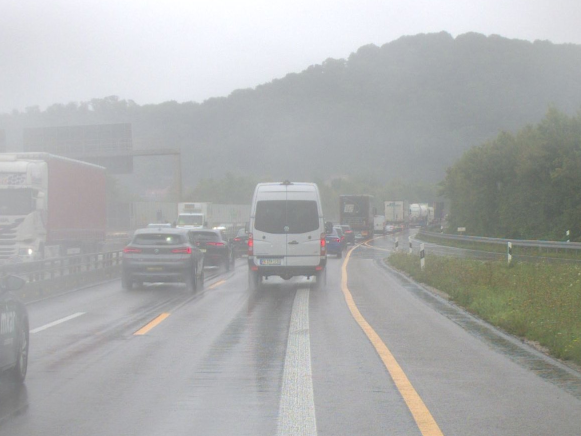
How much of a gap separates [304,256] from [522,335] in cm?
1574

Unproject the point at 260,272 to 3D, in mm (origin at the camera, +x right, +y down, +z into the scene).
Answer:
(-729, 1320, 41584)

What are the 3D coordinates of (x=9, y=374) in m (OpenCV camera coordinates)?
(-2.13, 1.18, 12.94)

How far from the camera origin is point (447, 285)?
1754 inches

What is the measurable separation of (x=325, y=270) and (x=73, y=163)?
21.5 metres

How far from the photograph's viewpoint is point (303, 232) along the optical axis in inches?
1643

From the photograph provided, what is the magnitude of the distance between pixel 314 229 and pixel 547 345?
17.8 metres

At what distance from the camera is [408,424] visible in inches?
531

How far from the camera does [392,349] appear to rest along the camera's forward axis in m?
21.7

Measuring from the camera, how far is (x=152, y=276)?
40875 millimetres

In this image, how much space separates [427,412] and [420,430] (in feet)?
4.21

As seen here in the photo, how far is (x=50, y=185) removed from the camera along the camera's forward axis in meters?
58.0

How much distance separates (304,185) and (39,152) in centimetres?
2091

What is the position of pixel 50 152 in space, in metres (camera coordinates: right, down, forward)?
(-8.47, -2.29, 60.44)

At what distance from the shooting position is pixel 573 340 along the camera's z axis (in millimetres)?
22364

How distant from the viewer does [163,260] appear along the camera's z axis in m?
40.5

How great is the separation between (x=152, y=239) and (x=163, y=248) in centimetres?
34

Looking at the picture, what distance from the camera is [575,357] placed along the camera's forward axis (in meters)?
21.2
